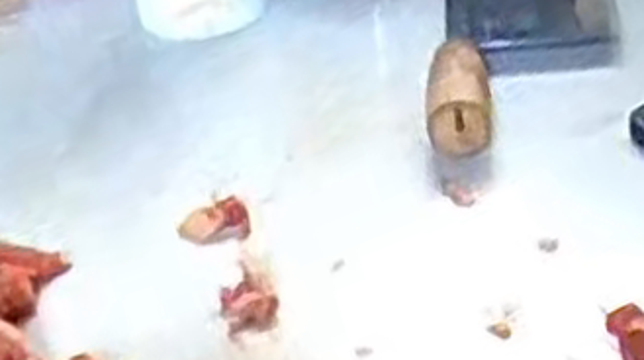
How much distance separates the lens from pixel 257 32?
2.786 feet

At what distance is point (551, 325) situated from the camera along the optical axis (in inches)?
21.56

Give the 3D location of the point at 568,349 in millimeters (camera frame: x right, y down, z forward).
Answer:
(98, 67, 531)

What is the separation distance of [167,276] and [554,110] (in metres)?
0.214

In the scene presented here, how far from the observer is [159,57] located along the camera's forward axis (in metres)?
0.837

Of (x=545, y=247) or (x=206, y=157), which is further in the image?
(x=206, y=157)

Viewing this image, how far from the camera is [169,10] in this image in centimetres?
83.2

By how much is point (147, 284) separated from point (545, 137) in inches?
8.13

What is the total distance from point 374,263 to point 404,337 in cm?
5.7

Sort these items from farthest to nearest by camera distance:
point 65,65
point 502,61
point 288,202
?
1. point 65,65
2. point 502,61
3. point 288,202

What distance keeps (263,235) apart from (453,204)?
90 mm

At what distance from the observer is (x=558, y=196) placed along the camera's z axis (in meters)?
0.626

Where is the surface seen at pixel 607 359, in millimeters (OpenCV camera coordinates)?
(111, 69, 518)

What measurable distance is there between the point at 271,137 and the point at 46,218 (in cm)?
12.0

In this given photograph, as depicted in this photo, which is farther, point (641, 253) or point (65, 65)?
point (65, 65)

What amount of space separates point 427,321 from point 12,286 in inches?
7.13

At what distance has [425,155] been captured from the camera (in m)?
0.666

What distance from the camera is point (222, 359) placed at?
0.564 metres

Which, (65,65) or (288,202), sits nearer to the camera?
(288,202)

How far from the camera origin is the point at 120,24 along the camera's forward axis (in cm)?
85.3

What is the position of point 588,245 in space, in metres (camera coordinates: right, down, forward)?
(0.117, 0.029, 0.591)

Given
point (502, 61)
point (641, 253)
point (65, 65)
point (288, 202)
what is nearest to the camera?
point (641, 253)

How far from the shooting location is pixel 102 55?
83.4cm
